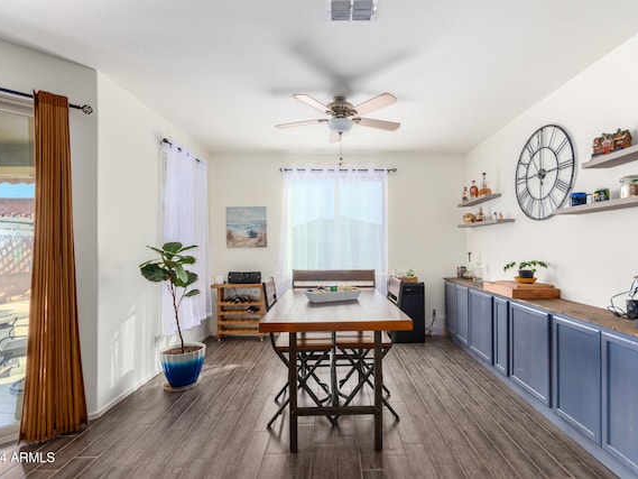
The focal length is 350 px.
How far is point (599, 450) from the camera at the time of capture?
1991mm

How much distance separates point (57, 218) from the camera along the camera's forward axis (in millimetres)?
2440

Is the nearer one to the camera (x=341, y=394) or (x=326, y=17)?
(x=326, y=17)

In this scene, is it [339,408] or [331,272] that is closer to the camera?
[339,408]

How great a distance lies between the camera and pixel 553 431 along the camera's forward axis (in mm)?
2328

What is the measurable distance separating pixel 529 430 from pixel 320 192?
11.8ft

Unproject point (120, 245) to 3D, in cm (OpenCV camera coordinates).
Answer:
(-165, 5, 297)

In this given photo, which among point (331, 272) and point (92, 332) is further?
point (331, 272)

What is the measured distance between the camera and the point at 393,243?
503cm

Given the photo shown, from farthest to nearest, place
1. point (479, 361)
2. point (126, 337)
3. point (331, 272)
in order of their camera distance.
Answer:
point (331, 272)
point (479, 361)
point (126, 337)

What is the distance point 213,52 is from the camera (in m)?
2.45

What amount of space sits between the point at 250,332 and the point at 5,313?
107 inches

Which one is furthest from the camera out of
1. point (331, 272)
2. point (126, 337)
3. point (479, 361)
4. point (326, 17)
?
point (331, 272)

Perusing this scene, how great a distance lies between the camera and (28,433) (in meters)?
2.33

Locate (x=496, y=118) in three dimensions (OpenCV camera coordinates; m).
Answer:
(1.90, -1.30, 3.64)

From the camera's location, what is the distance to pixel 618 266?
227 centimetres

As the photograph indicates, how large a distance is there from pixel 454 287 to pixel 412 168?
5.97 ft

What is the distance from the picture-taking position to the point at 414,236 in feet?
16.5

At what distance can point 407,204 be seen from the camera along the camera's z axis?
5040 mm

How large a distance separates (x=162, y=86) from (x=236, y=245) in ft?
8.16

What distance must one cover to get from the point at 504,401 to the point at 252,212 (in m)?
3.80

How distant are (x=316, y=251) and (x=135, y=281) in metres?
2.40

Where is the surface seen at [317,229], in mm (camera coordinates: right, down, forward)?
(-9, -144, 4959)
